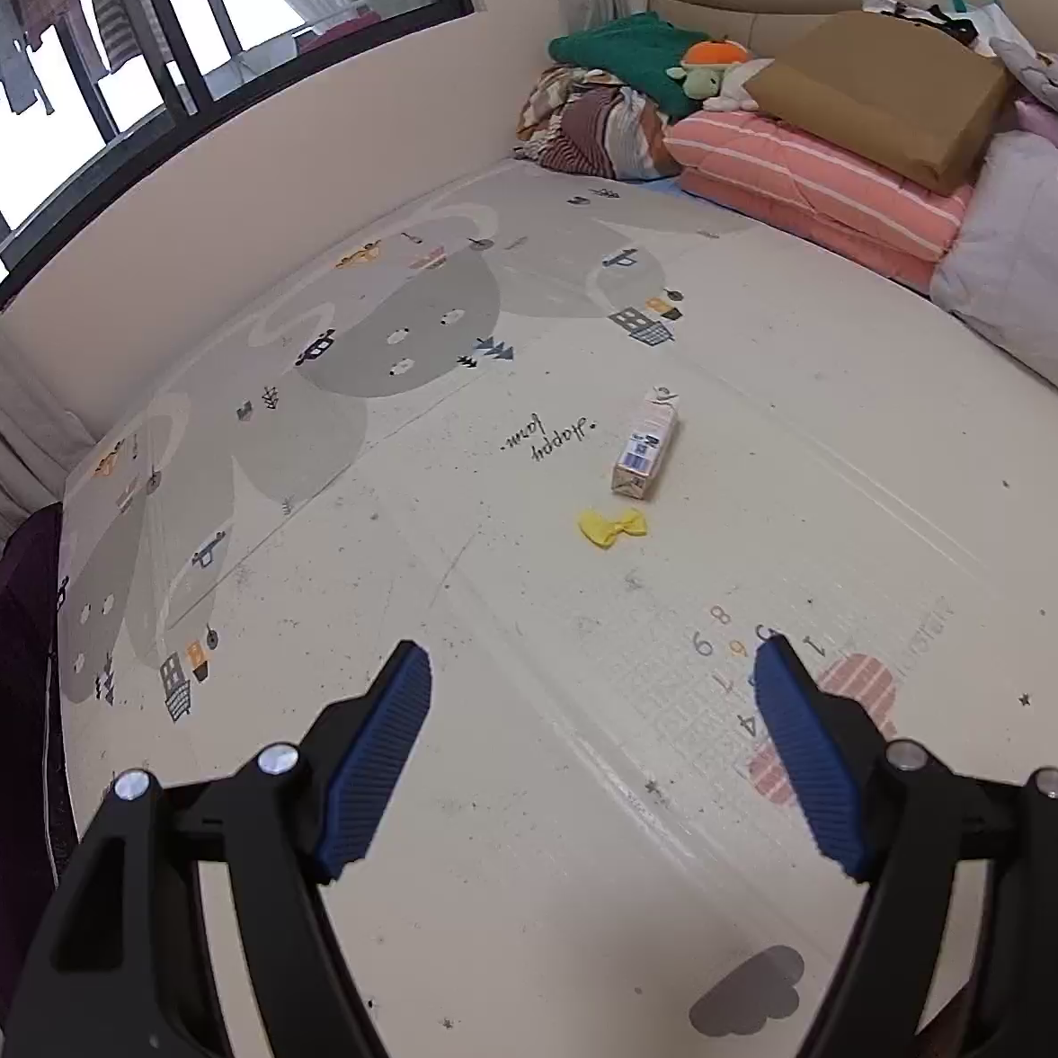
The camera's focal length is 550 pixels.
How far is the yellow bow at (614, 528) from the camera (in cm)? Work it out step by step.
True span ≈ 6.8 cm
Edges: (581, 529), (646, 528)
Apparent span = √((646 - 581)² + (529 - 528)²) = 65 px
Distance = focal length × true span / apparent span = 550 × 6.8 / 65 = 57.5 cm
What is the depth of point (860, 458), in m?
0.564
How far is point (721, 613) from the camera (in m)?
0.500
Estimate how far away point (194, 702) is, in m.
0.524
